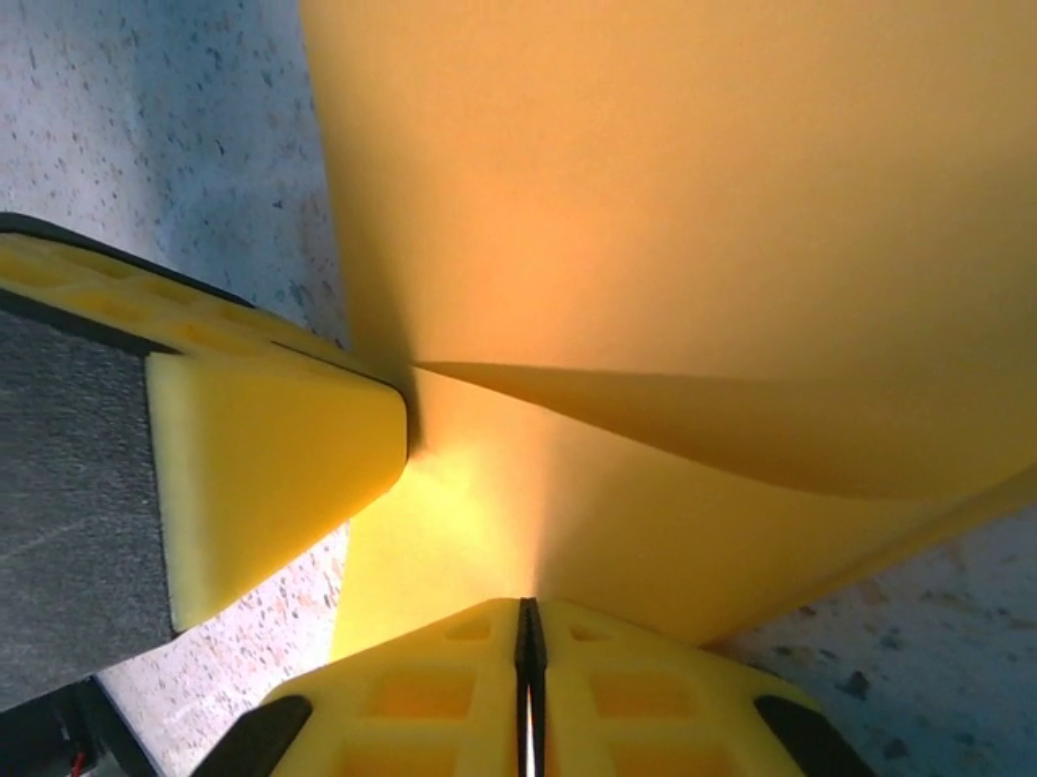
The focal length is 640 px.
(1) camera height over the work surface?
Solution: About 63 mm.
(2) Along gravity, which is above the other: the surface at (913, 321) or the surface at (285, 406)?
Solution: The surface at (285, 406).
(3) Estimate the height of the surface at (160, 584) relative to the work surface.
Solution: About 42 mm.
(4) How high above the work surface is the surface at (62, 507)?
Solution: About 48 mm.
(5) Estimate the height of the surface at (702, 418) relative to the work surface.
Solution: About 0 mm.
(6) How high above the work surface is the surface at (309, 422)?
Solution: About 21 mm.
